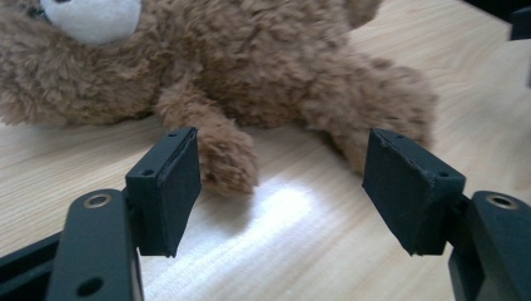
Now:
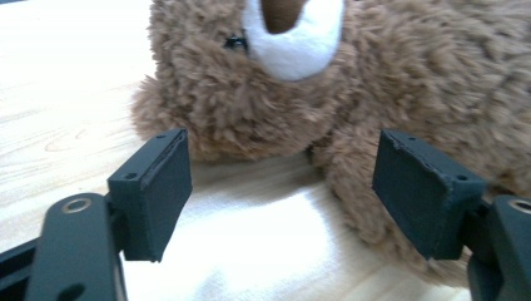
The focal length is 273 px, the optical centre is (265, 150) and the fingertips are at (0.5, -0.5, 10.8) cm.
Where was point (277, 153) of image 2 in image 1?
[109, 110]
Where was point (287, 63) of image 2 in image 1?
[82, 27]
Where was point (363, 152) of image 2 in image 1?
[179, 102]
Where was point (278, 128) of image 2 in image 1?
[96, 85]
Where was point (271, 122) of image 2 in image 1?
[87, 80]
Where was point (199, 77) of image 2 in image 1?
[10, 44]
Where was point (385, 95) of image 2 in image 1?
[187, 53]
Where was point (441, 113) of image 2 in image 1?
[222, 61]
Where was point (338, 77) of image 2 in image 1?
[146, 41]
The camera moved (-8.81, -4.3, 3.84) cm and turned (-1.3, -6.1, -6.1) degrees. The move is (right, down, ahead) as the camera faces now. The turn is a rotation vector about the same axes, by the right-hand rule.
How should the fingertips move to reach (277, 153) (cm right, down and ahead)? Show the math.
Same point in image 1: (109, 110)
Lens distortion: small
Corrected for the turn = (109, 110) rotated by (1.3, 6.1, 6.1) degrees = (150, 92)
Shift in x = 150 - 277 = -127 px
Pixels from centre = 150 - 265 = -115 px
Depth = (focal length * move right - pixels from centre * move ahead) / shift = (273 * (-8.81) - (-115) * 3.84) / (-127) = (-2405.13 - (-441.6)) / (-127) = -1963.53 / (-127) = 15.5 cm
Right of the camera = (x - centre x) * depth / focal length = (277 - 265) * 15.5 / 273 = 0.7 cm
Down from the camera = (y - centre y) * depth / focal length = (153 - 150) * 15.5 / 273 = 0.2 cm
From the fingertips = (right, down, depth) - fingertips = (0.7, 0.2, 15.5) - (0.5, -0.5, 10.8) = (0.2, 0.7, 4.7) cm
Between the fingers? no
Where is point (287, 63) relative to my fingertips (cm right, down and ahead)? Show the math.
Same point in image 1: (82, 27)
Lens distortion: small
Corrected for the turn = (82, 27) rotated by (1.3, 6.1, 6.1) degrees = (133, 11)
Shift in x = 133 - 287 = -154 px
Pixels from centre = 133 - 265 = -132 px
Depth = (focal length * move right - pixels from centre * move ahead) / shift = (273 * (-8.81) - (-132) * 3.84) / (-154) = (-2405.13 - (-506.88)) / (-154) = -1898.25 / (-154) = 12.3 cm
Right of the camera = (x - centre x) * depth / focal length = (287 - 265) * 12.3 / 273 = 1.0 cm
Down from the camera = (y - centre y) * depth / focal length = (63 - 150) * 12.3 / 273 = -3.9 cm
From the fingertips = (right, down, depth) - fingertips = (1.0, -3.9, 12.3) - (0.5, -0.5, 10.8) = (0.5, -3.4, 1.5) cm
Between the fingers? no
